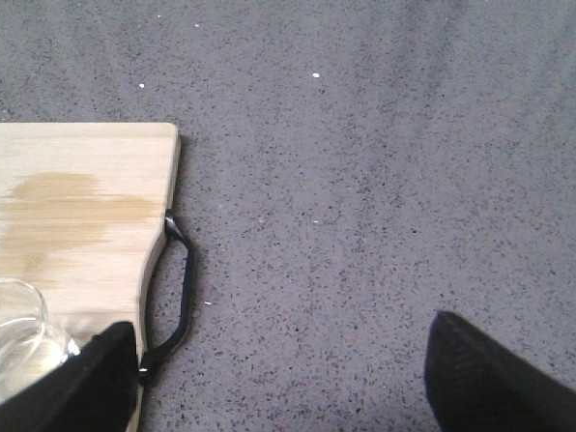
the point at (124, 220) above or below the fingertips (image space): above
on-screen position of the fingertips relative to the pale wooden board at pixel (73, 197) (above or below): below
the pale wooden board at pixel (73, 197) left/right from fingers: left: 0.14 meters
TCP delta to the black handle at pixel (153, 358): left: 0.07 meters, then down: 0.09 meters, then forward: 0.12 meters
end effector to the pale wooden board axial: 0.20 meters
